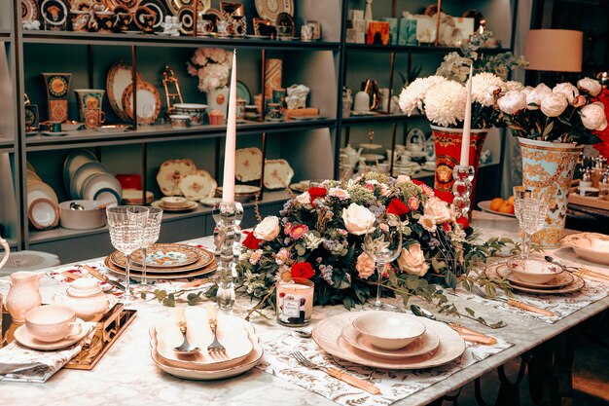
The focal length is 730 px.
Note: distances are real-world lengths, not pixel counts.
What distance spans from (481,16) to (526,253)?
3.55 m

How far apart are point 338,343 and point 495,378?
188 cm

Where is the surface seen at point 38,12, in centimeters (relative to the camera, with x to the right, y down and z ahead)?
(-111, -80, 307)

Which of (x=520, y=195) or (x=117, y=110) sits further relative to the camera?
(x=117, y=110)

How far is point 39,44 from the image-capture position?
10.9ft

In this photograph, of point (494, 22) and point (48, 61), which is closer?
point (48, 61)

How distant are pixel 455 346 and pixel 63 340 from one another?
0.75m

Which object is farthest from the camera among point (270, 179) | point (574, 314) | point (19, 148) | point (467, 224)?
point (270, 179)

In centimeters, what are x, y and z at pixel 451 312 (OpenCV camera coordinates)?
(33, 25, 166)

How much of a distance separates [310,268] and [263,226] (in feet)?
0.56

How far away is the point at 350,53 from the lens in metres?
4.63

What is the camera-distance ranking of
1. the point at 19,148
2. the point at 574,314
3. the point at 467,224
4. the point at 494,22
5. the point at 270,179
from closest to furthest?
1. the point at 574,314
2. the point at 467,224
3. the point at 19,148
4. the point at 270,179
5. the point at 494,22

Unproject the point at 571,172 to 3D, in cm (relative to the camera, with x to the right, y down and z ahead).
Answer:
(83, -9, 228)

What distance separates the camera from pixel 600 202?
3703 millimetres

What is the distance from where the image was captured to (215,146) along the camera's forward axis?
13.4 ft

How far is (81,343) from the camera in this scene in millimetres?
1379

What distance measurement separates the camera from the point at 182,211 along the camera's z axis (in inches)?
144

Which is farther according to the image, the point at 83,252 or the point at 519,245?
the point at 83,252

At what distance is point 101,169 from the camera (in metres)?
3.47

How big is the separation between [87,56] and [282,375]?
8.47 ft

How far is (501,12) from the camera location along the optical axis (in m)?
5.35

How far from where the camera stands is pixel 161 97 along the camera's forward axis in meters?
3.82

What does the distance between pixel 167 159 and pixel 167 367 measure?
2.75 metres
